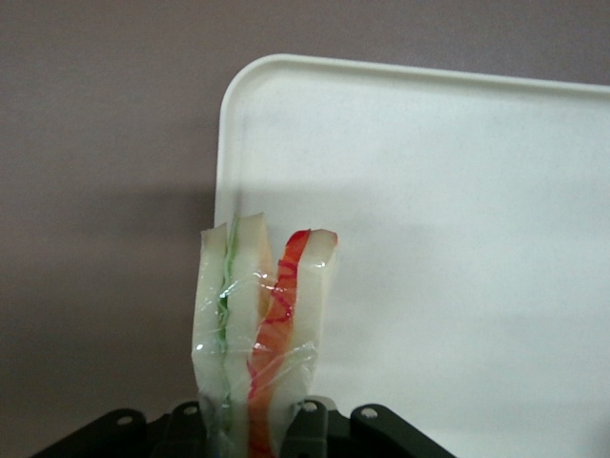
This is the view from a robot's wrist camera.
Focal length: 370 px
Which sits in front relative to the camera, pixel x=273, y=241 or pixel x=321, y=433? When pixel x=273, y=241 and pixel x=321, y=433 are compared by distance to the camera, the closer is pixel x=321, y=433.
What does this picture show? Black gripper fingers hold a sandwich in clear plastic wrap over the edge of a pale tray on a brownish-grey surface.
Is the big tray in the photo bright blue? No, the tray is white or off-white.
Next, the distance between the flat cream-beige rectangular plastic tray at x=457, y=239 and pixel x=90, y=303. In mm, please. The distance of the flat cream-beige rectangular plastic tray at x=457, y=239 from pixel x=90, y=303 is about 243 mm.
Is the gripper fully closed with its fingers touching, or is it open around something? Partly open, around an object
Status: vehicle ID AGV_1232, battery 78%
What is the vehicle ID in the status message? AGV_1232
